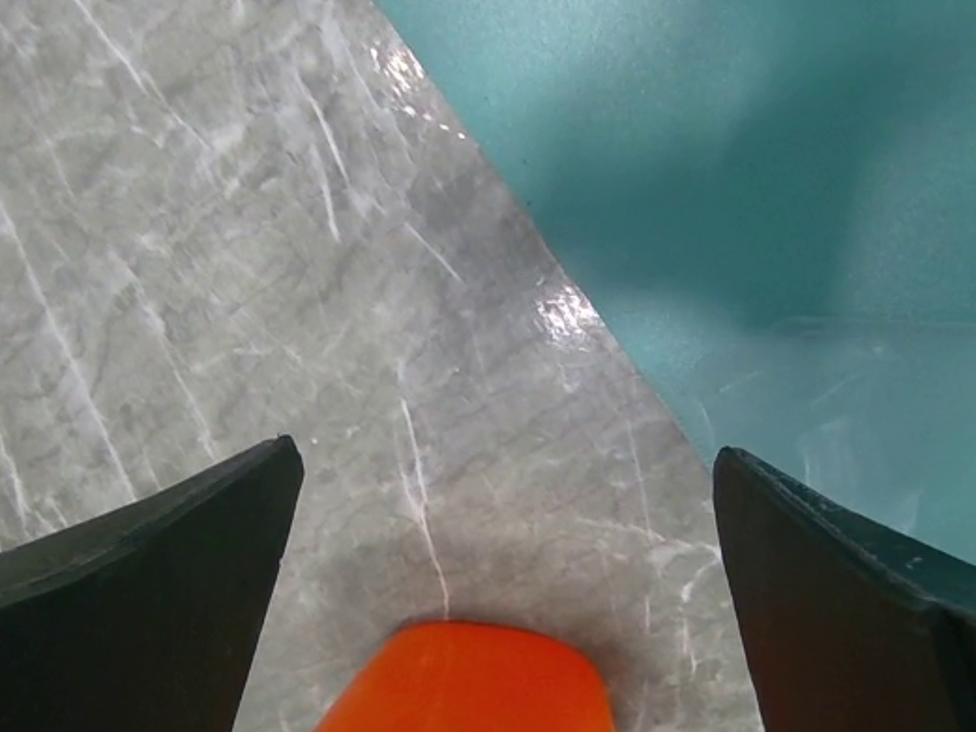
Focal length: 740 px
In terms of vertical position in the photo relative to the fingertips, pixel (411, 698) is further down.
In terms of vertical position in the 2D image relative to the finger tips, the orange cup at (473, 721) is further down.
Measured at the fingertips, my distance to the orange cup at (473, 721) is 10 cm.
